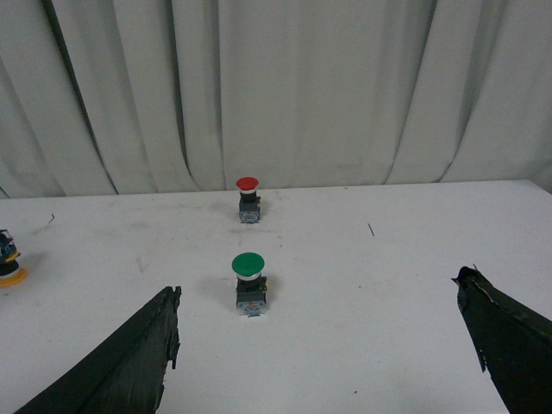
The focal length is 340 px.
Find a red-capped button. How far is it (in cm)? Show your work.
Position in the image: (246, 183)
Endpoints: (236, 184), (258, 184)
Apparent size = 258 - 236 = 22 px
Physical size ≈ 3.7 cm
Depth = focal length * physical size / apparent size = 340 * 3.7 / 22 = 57.2 cm
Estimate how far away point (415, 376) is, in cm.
35.6
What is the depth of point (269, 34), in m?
0.534
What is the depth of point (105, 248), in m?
0.566
